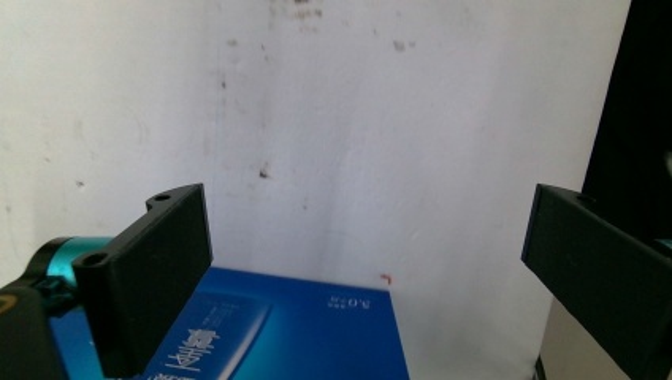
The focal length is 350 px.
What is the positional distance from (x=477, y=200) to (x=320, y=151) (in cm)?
13.3

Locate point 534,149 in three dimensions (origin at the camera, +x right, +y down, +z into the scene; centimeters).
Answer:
(15.7, -3.2, 27.1)

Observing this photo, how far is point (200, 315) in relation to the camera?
0.223 meters

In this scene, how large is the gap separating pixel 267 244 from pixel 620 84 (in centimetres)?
30.8

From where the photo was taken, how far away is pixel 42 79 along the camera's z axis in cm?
26.8

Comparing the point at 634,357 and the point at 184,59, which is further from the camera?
the point at 184,59

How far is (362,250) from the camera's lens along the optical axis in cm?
29.0

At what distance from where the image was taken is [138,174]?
28.1 cm

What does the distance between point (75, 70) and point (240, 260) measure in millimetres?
198

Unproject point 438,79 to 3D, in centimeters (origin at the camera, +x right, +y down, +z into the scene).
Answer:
(7.8, -8.4, 26.2)

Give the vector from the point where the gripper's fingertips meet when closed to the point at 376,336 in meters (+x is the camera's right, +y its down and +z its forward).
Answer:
(0.017, 0.090, 0.116)

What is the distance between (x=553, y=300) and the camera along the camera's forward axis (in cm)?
29.8

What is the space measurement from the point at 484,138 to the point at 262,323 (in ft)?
0.700

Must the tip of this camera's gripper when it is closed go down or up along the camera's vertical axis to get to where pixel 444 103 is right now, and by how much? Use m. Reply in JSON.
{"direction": "up", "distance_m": 0.074}

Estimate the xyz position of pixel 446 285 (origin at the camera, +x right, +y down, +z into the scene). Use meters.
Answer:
(0.094, 0.082, 0.295)

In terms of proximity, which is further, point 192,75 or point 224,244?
point 224,244

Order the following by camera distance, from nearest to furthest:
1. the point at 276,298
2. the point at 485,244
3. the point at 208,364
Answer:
the point at 208,364, the point at 276,298, the point at 485,244

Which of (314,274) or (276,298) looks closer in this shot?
(276,298)

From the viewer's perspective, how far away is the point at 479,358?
30.8 centimetres

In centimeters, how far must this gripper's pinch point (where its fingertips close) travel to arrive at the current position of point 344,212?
17.0

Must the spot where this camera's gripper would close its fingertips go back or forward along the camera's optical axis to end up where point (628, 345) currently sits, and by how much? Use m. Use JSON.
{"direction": "back", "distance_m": 0.045}

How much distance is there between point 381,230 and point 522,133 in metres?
0.135

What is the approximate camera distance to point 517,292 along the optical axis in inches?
11.61

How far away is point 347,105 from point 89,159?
0.215 meters

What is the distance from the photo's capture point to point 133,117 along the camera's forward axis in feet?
0.893

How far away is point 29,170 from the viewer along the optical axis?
0.927ft

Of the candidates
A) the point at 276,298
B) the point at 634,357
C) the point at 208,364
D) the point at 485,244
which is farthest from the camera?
the point at 485,244
